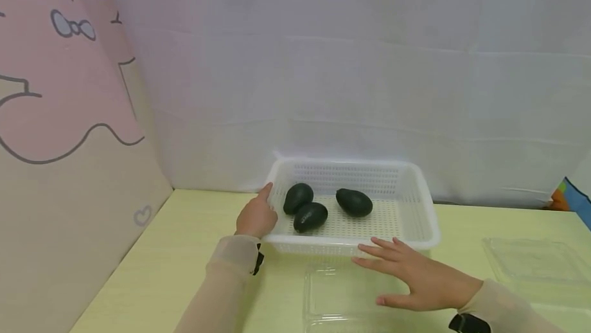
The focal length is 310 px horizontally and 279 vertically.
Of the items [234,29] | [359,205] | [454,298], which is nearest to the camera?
[454,298]

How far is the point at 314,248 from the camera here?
2.097 ft

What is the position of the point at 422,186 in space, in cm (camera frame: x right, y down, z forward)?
(27.0, 4.6, 62.5)

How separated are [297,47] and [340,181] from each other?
34.5 cm

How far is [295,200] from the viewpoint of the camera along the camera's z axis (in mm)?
699

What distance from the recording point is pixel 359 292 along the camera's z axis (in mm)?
549

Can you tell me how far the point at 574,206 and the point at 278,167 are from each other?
70.2 cm

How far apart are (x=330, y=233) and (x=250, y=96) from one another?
1.205ft

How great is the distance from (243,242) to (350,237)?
256 millimetres

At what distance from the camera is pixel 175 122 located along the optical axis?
0.724 m

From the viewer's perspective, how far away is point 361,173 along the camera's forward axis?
0.721m

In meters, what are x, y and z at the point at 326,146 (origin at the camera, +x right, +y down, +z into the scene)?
(0.073, -0.051, 0.698)

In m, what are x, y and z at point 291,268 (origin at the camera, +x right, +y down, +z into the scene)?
(-0.006, 0.220, 0.604)

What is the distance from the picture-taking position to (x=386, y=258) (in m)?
0.443

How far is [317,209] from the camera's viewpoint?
2.177 ft

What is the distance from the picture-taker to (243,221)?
0.562 metres

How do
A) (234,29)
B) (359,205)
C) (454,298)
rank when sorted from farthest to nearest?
(359,205) → (234,29) → (454,298)

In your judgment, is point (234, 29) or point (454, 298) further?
point (234, 29)

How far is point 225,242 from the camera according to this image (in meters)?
0.507

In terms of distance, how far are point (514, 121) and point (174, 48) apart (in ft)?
2.342

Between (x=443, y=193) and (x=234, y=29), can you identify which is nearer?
(x=234, y=29)

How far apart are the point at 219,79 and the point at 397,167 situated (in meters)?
0.445
